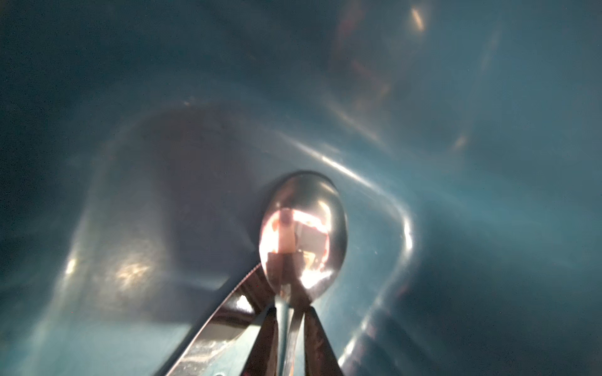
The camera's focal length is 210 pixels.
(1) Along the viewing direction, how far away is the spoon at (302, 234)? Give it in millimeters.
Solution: 85 mm.
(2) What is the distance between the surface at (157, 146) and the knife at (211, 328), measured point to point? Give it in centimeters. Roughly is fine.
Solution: 7 cm
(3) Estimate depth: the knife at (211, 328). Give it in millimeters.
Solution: I'd say 86 mm.
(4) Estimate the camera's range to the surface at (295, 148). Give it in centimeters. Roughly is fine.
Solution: Its depth is about 8 cm.
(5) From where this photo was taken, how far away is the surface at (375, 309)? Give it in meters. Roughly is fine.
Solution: 0.11 m.
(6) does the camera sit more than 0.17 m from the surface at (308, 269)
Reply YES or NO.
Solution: NO.
